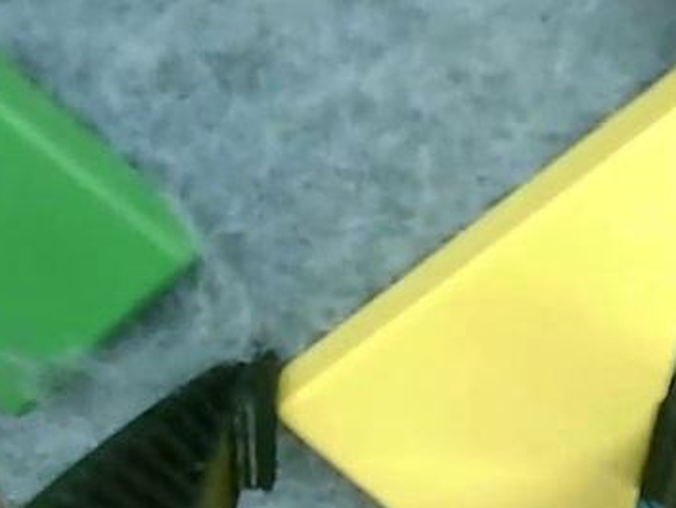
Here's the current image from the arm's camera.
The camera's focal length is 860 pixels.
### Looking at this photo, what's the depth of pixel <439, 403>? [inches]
4.3

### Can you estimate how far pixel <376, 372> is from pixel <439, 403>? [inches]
0.4

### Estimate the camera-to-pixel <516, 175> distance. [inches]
4.0

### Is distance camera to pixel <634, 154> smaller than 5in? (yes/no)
yes

